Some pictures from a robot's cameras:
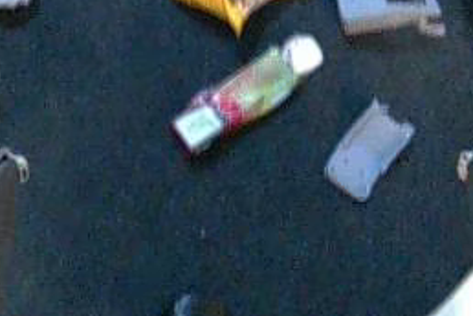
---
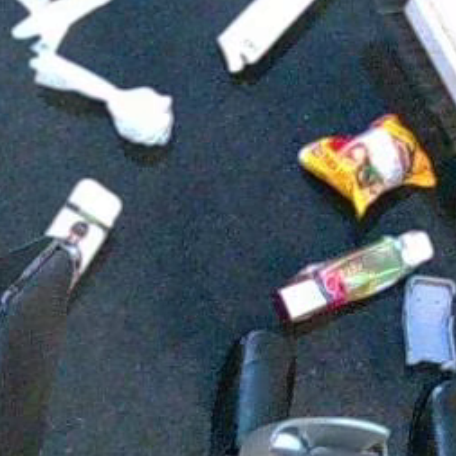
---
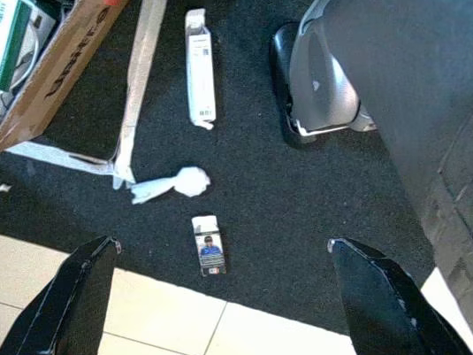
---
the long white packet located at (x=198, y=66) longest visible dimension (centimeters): 17.5
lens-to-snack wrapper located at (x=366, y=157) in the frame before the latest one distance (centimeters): 67.8
